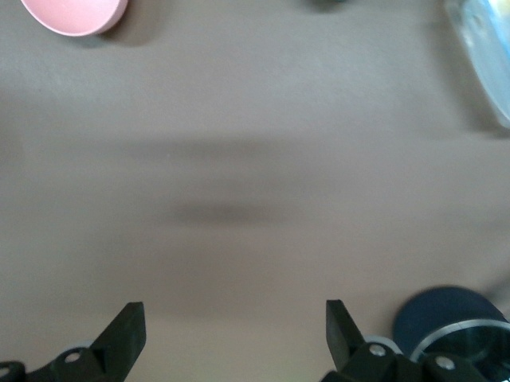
Question: Check the distance from my fingertips to the saucepan at (451, 323).
Answer: 14.7 inches from the fingertips.

